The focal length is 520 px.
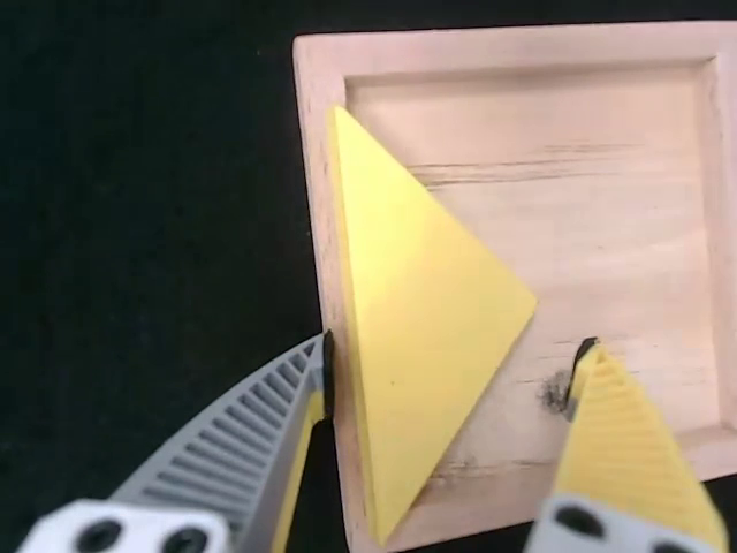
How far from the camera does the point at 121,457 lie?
0.394 feet

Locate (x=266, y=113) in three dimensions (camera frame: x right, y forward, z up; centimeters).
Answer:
(-2.2, 12.6, 3.8)

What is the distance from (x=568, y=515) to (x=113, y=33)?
0.130 metres

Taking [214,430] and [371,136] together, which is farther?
[371,136]

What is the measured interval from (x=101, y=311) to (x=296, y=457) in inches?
2.21

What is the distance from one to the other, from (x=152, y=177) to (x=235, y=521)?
79mm

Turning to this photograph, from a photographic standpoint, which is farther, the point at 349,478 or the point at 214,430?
the point at 349,478

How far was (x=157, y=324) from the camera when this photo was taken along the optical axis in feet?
0.397

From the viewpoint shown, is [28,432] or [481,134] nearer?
[28,432]

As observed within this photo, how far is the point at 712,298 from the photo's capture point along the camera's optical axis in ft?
0.499

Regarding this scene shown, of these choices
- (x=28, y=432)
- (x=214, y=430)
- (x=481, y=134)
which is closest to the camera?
(x=214, y=430)

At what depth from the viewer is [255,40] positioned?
0.125 meters

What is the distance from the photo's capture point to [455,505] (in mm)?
134

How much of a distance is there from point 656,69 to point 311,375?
0.126 metres

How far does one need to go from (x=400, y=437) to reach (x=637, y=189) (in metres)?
0.094

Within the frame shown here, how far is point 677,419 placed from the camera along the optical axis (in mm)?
151

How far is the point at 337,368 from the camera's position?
0.127 meters

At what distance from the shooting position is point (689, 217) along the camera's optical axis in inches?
5.92

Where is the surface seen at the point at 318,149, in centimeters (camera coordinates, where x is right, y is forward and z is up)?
(-0.9, 12.5, 2.9)

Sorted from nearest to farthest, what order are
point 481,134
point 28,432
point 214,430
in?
point 214,430
point 28,432
point 481,134

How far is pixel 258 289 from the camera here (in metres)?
0.126

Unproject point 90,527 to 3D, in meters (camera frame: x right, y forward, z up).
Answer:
(-0.035, 0.070, -0.034)

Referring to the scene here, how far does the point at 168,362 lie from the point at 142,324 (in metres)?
0.011
